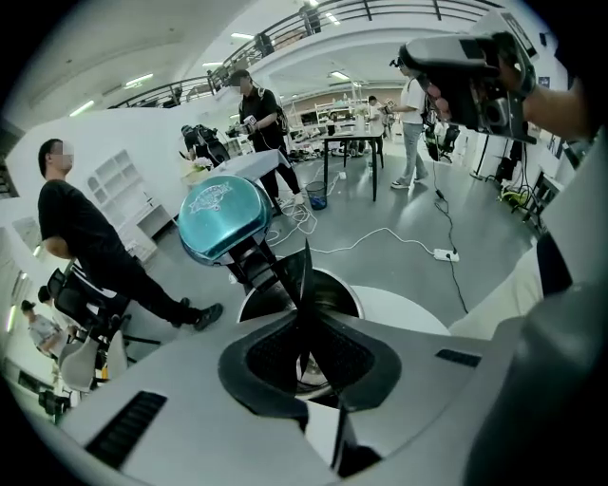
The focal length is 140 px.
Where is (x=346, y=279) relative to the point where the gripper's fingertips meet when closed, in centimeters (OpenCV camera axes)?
(33.1, 26.3, 101.2)

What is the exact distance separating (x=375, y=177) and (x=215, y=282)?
221.9cm

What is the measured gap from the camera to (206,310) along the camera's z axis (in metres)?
1.16

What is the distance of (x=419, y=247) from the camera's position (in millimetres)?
1132

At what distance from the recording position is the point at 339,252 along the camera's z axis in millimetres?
1333

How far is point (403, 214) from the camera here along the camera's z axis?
1460 mm

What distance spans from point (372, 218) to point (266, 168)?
126.1 cm

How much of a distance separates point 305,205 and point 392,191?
128.5 cm

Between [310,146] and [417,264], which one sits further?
[310,146]

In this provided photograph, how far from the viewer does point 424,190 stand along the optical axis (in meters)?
1.69

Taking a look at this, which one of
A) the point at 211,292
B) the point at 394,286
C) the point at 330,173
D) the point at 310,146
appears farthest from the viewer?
the point at 310,146

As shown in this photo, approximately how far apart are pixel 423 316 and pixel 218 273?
1.76 m

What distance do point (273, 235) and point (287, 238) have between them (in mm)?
211

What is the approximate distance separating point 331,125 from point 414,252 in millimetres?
1639

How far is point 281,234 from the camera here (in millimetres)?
1708

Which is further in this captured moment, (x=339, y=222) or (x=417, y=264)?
(x=339, y=222)

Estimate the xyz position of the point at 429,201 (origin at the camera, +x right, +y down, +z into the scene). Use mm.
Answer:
(1642, -512, 1504)

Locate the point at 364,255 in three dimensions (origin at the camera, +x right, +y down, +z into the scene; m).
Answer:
(0.538, 0.136, 1.235)

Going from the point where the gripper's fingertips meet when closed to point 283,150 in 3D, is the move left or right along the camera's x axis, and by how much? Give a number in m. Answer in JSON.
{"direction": "left", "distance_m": 0.253}

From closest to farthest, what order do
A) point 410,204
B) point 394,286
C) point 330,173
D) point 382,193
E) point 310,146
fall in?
1. point 394,286
2. point 410,204
3. point 382,193
4. point 330,173
5. point 310,146

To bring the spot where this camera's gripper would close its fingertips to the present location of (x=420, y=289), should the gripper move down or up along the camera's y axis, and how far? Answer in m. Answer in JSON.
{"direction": "down", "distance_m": 0.319}

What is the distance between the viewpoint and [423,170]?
1721 millimetres

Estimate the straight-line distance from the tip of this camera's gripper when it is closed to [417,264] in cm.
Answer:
133.0

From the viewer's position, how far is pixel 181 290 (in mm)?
1424

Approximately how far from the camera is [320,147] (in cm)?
401.1

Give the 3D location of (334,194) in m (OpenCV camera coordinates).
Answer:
(0.456, -0.700, 2.076)

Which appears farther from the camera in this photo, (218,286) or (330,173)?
(330,173)
